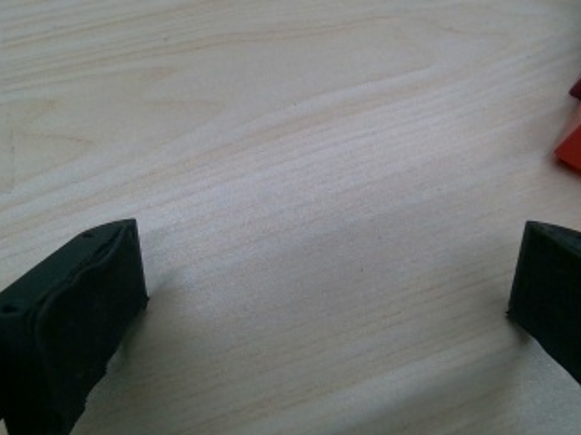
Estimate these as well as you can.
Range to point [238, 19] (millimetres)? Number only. 146
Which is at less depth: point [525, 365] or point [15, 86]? point [525, 365]
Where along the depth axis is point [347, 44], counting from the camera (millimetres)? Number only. 139
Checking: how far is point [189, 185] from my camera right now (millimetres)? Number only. 115
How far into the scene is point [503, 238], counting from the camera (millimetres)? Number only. 107
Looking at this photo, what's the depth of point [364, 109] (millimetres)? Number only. 126
